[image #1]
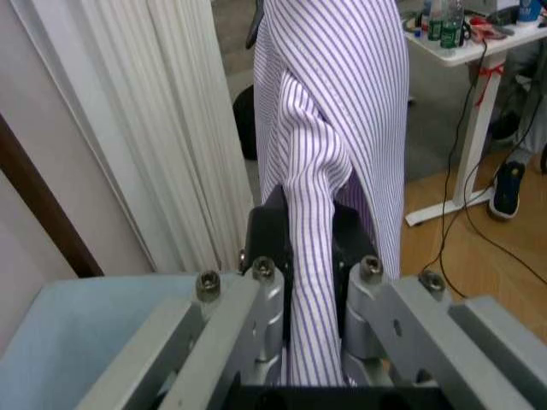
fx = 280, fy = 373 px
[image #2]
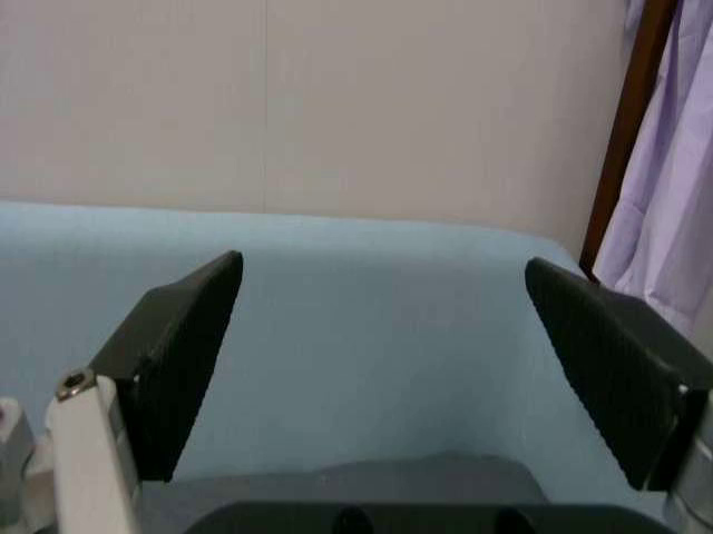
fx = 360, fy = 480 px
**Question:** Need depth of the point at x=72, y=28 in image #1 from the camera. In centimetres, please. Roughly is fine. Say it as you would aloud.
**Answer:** eighty centimetres

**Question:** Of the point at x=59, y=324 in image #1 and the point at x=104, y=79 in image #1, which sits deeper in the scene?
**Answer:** the point at x=104, y=79 in image #1

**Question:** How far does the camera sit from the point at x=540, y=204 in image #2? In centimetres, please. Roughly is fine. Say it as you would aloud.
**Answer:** seventy-eight centimetres

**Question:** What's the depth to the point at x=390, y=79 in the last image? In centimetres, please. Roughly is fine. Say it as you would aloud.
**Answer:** sixty-four centimetres

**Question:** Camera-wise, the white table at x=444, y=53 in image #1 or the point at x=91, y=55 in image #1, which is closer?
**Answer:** the point at x=91, y=55 in image #1

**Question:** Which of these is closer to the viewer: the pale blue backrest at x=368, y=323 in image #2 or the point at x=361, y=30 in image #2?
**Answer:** the point at x=361, y=30 in image #2

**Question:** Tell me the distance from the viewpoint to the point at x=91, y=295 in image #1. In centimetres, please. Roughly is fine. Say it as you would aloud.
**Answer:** sixty-four centimetres

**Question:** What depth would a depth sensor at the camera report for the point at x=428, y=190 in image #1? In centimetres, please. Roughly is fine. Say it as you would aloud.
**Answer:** one hundred fifty-five centimetres

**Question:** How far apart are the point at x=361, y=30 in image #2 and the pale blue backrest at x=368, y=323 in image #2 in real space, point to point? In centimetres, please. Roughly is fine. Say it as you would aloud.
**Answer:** thirty-nine centimetres

